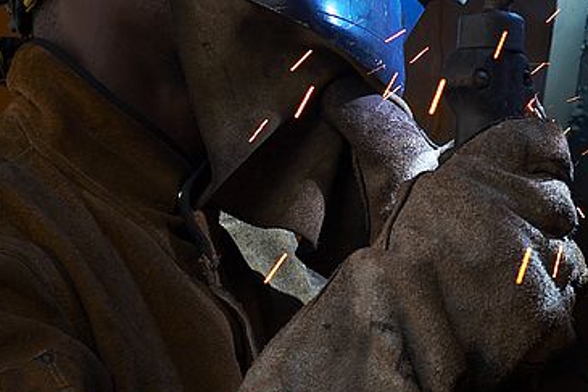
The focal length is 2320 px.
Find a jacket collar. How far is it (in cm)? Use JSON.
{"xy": [94, 129], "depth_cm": 130.9}
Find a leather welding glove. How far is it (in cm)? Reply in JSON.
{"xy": [432, 305], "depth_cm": 113.5}
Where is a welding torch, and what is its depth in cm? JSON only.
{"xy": [506, 75], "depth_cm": 118.5}
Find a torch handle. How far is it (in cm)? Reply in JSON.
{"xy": [487, 105], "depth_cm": 118.3}
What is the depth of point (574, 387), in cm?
135.3
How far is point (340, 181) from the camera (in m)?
1.344
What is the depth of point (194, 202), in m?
1.354
